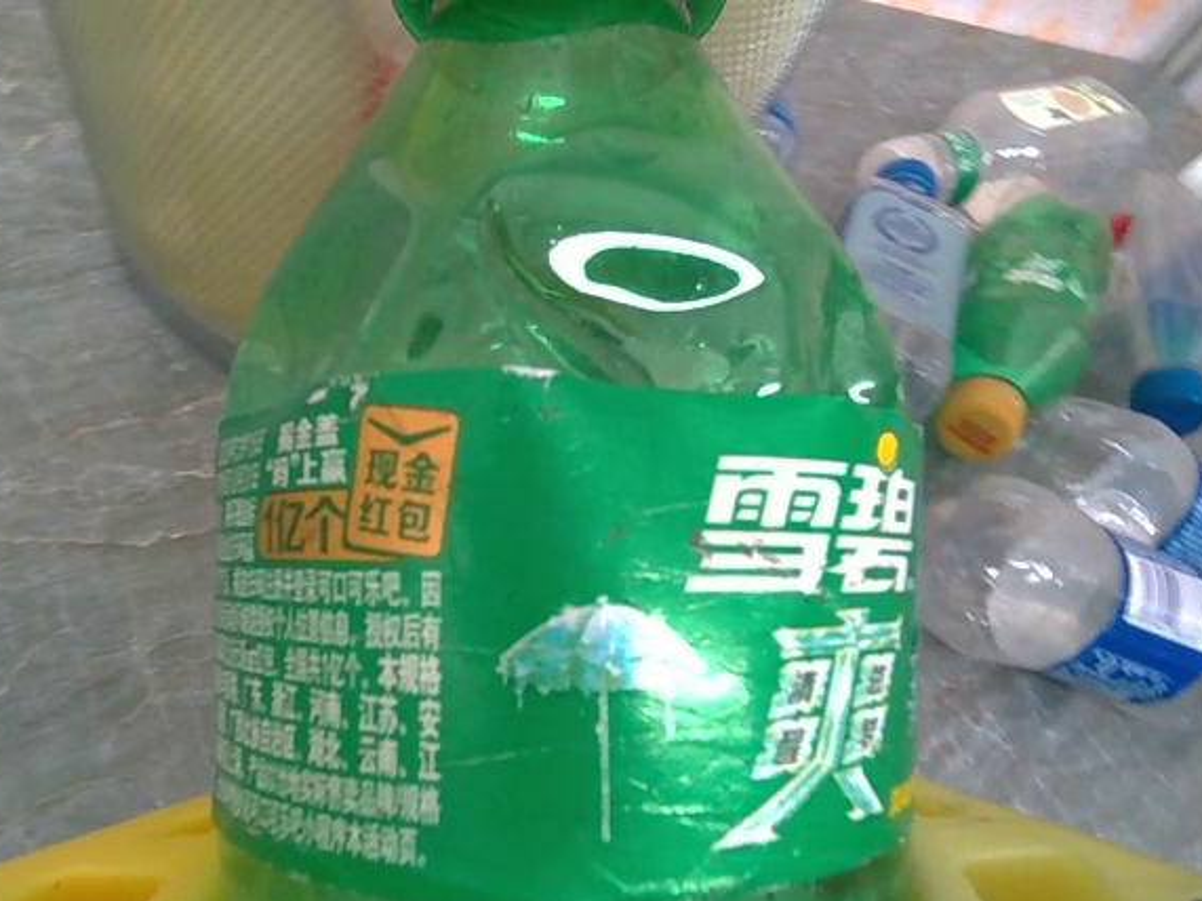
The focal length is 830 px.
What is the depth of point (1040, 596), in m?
0.27
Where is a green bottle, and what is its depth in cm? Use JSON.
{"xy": [571, 451], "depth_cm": 4.6}
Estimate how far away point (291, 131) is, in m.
0.19
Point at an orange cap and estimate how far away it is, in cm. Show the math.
Pixel: (984, 415)
Opposite edges: (983, 377), (983, 459)
Apparent size = 459 - 377 = 82 px
Real size: about 3.3 cm
Distance = focal length * real size / apparent size = 830 * 3.3 / 82 = 33.4 cm
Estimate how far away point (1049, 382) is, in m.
0.33
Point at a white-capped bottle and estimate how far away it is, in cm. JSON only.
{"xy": [1106, 457], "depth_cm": 30.7}
